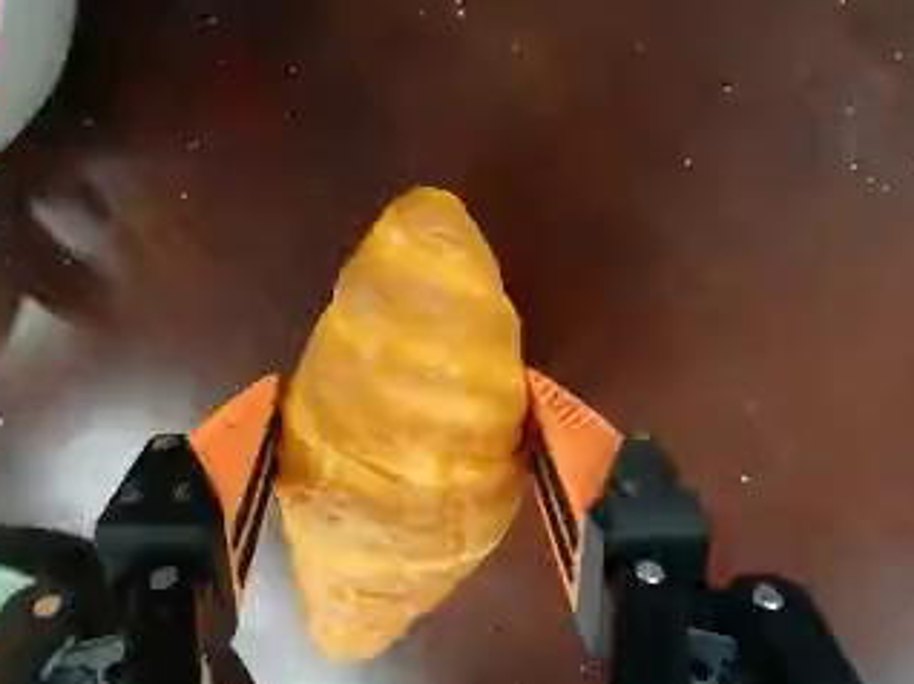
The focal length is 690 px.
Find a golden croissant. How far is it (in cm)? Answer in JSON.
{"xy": [409, 383], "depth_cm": 16.0}
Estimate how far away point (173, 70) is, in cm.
26.2
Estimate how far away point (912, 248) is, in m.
0.21
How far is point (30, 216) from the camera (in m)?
0.29
